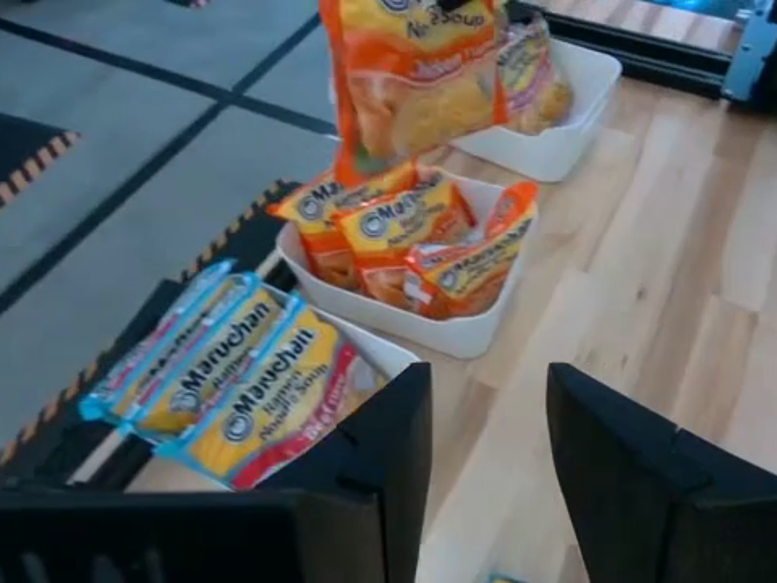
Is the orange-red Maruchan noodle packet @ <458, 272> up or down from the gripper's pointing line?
down
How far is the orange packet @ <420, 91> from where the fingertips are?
0.272 m
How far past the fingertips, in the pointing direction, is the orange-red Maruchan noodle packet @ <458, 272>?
0.284 m
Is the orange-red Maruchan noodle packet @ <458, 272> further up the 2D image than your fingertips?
yes
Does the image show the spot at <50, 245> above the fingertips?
yes
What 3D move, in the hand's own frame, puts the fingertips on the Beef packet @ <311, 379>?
left by 0.102 m, down by 0.127 m and forward by 0.233 m
